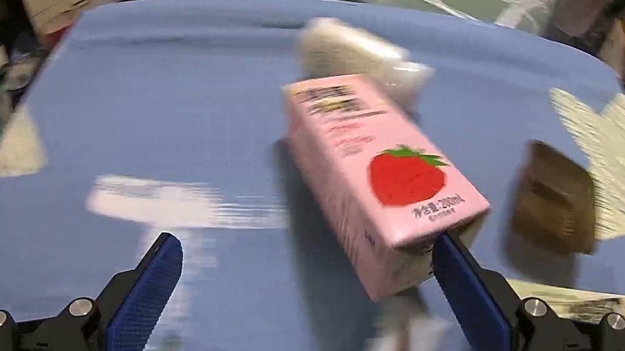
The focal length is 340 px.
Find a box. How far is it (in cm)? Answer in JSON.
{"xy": [382, 184], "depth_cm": 11.9}
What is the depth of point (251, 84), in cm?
22.8
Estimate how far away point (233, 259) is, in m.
0.158
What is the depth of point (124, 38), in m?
0.249
